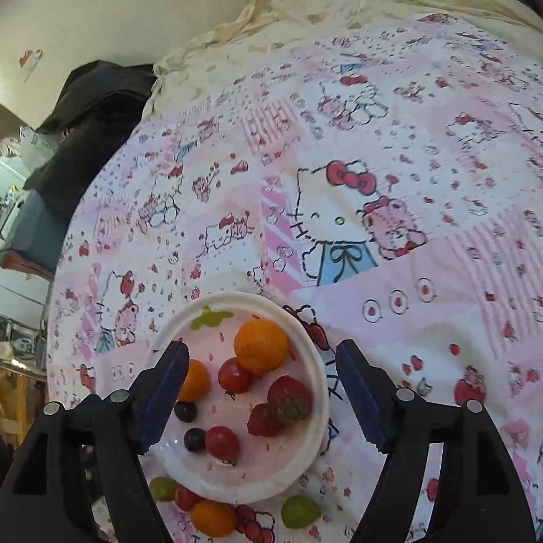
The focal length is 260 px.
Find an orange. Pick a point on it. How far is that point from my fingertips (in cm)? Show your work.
Where the fingertips would meet: at (264, 348), depth ~ 12.9 cm
Orange: at (259, 343), depth ~ 18.7 cm
Forward = object depth - fingertip depth = 18.7 - 12.9 = 5.8 cm
Right of the fingertips ~ -0.3 cm
Down from the fingertips ~ 1.3 cm
Total distance = sqrt(forward**2 + right**2 + down**2) = sqrt(5.8**2 + (-0.3)**2 + 1.3**2) = 6.0 cm
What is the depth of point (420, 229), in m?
0.176
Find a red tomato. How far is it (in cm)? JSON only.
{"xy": [236, 379], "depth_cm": 20.3}
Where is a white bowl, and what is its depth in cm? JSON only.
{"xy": [268, 466], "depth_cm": 17.4}
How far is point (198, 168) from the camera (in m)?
0.370
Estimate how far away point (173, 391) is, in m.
0.092
